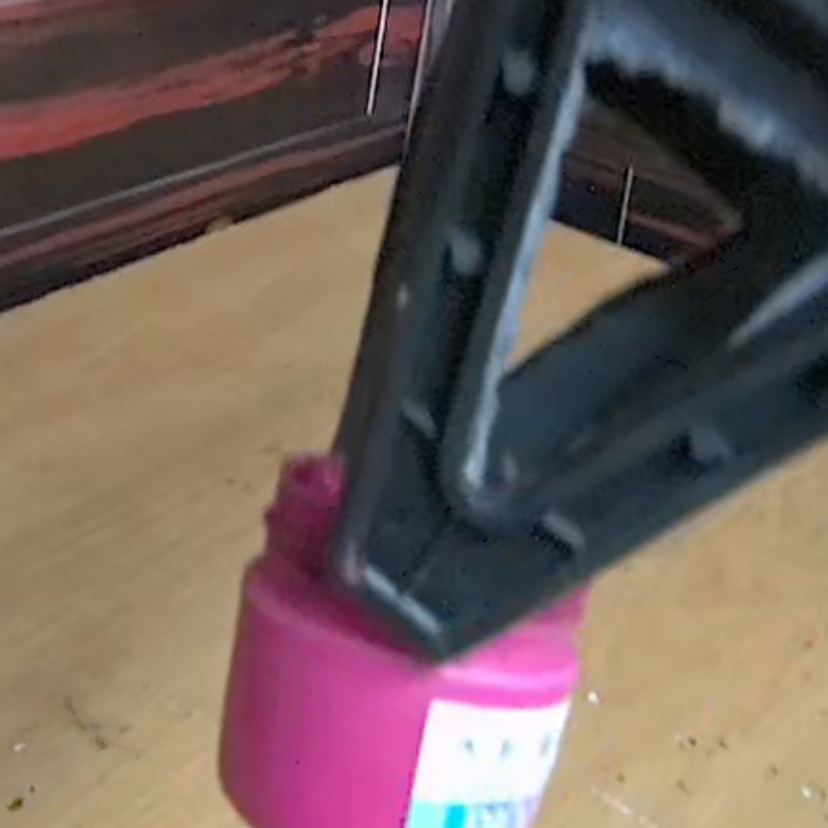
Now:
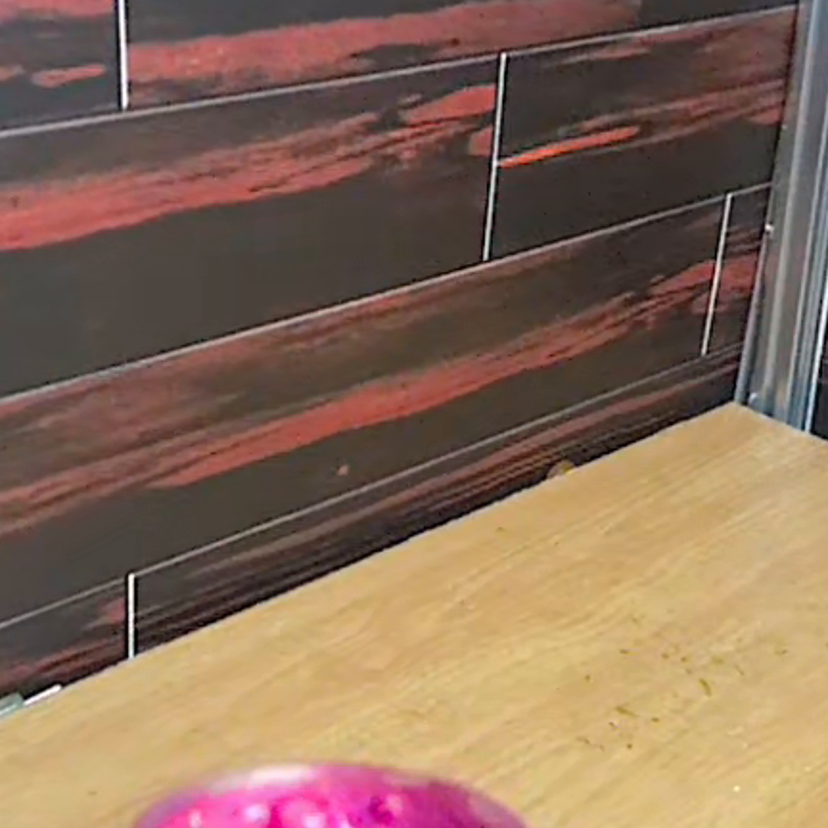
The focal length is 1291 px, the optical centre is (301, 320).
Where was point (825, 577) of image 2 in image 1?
hidden
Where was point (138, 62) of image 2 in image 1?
out of view
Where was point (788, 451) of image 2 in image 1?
hidden
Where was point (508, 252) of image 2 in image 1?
out of view
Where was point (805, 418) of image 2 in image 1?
hidden
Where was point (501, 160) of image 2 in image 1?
out of view
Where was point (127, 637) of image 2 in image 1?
out of view
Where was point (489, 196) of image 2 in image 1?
out of view
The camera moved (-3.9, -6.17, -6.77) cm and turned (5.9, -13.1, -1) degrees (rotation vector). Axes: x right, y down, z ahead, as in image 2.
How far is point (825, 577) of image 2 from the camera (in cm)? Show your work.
In image 1: hidden, so can't triangulate
Depth by eye ≈ 70.5 cm
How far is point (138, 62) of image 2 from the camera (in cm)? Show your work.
In image 1: out of view, so can't triangulate
Depth by eye ≈ 54.6 cm
